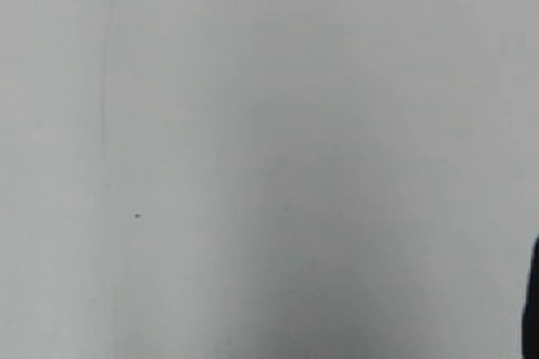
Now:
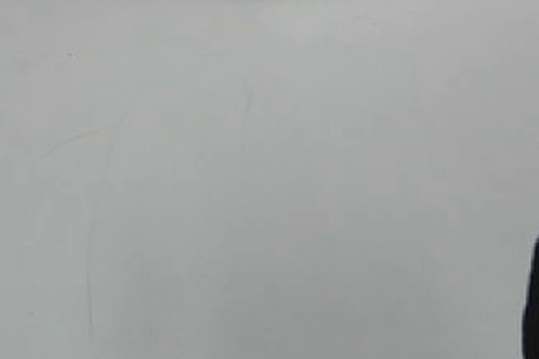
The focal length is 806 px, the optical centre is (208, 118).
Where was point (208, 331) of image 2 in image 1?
[233, 162]
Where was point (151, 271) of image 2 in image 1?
[174, 87]
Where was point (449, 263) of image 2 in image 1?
[504, 105]
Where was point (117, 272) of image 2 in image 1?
[136, 86]
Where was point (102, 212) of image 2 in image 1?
[120, 10]
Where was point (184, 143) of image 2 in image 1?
out of view
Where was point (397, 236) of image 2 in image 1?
[450, 69]
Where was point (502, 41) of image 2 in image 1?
out of view
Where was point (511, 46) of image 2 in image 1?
out of view
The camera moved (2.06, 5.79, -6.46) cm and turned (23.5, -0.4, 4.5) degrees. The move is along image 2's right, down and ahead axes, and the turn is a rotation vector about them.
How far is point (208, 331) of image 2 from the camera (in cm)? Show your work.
In image 1: (233, 162)
Lens distortion: small
Corrected for the turn = (233, 162) rotated by (-23.5, 0.4, -4.5) degrees = (260, 519)
Parallax in y = 519 − 331 = 188 px
Pixels from centre = 519 − 118 = 401 px
Depth = (focal length × move down − pixels from centre × move ahead) / parallax = (806 × 5.79 − 401 × (-6.46)) / 188 = (4666.74 − (-2590.46)) / 188 = 7257.2 / 188 = 38.6 cm
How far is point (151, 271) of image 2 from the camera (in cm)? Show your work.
In image 1: (174, 87)
Lens distortion: small
Corrected for the turn = (174, 87) rotated by (-23.5, 0.4, -4.5) degrees = (189, 435)
Parallax in y = 435 − 271 = 164 px
Pixels from centre = 435 − 118 = 317 px
Depth = (focal length × move down − pixels from centre × move ahead) / parallax = (806 × 5.79 − 317 × (-6.46)) / 164 = (4666.74 − (-2047.82)) / 164 = 6714.56 / 164 = 40.9 cm
